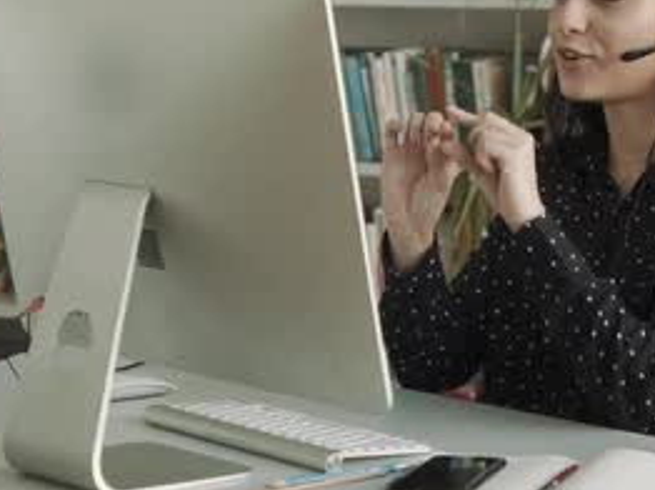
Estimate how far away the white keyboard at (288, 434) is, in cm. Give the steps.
Edges: (146, 412), (430, 452)
Actual size ≈ 26.2 cm
Size in pixels = √((430 − 146)² + (452 − 412)²) = 287 px
Focal length ≈ 1990 px
Depth = focal length × actual size ÷ size in pixels = 1990 × 26.2 ÷ 287 = 181.7 cm
